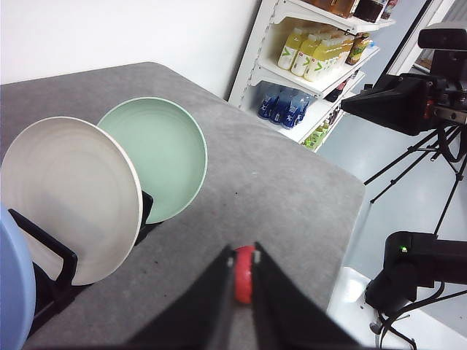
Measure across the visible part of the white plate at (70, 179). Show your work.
Actual size ≈ 20.0 cm
Opposite edges: (23, 130), (129, 252)
Size in pixels = sqrt((129 - 23)^2 + (252 - 130)^2) = 162 px
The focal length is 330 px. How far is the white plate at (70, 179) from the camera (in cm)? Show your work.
Distance = focal length * actual size / size in pixels = 330 * 20.0 / 162 = 40.7 cm
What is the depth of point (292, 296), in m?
0.086
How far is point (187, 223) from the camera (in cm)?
58.6
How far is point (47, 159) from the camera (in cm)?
42.6
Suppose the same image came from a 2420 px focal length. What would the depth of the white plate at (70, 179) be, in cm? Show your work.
Distance = focal length * actual size / size in pixels = 2420 * 20.0 / 162 = 298.8 cm
